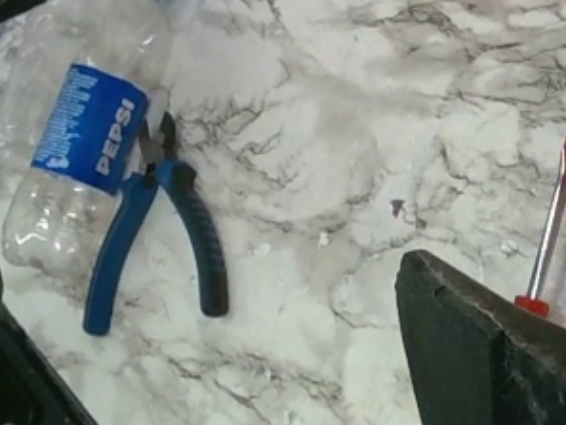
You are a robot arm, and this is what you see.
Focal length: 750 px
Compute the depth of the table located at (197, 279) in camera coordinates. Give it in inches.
About 17.9 in.
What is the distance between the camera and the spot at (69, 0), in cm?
Approximately 65.1 cm.
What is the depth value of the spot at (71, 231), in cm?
About 50.3 cm from the camera.
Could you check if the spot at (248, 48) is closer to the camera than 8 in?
Nope.
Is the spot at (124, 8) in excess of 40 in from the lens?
Nope.
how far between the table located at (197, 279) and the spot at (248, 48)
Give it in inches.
Best guess: 6.0 in.
